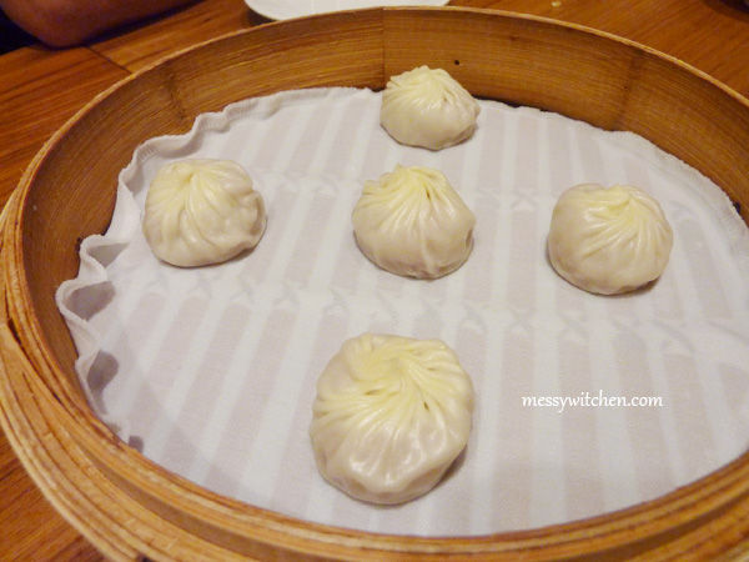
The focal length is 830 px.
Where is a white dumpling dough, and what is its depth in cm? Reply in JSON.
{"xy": [390, 416], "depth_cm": 22.2}
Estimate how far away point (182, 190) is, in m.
0.28
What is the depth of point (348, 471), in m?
0.22
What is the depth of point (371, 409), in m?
0.22
